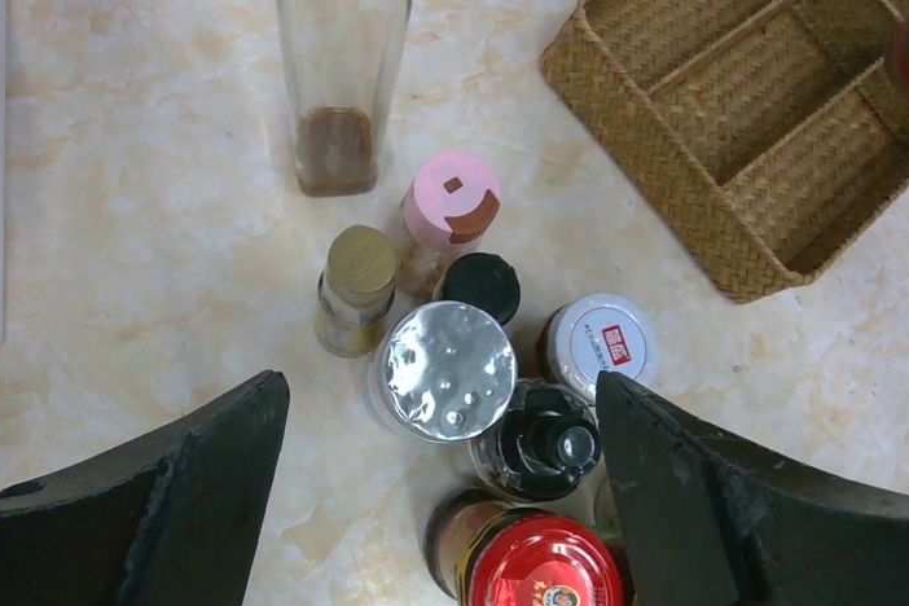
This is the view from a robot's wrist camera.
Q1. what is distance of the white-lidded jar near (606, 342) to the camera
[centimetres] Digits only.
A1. 30.0

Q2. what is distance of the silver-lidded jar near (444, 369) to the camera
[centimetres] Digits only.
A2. 22.5

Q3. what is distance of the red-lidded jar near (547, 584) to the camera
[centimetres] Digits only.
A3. 22.9

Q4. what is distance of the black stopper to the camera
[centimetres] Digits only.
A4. 25.2

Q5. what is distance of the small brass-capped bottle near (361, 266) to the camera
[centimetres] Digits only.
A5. 22.6

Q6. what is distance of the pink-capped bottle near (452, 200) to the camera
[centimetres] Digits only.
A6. 28.8

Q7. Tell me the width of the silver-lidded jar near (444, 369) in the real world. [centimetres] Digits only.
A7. 5.9

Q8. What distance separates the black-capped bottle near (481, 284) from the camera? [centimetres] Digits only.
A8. 28.4

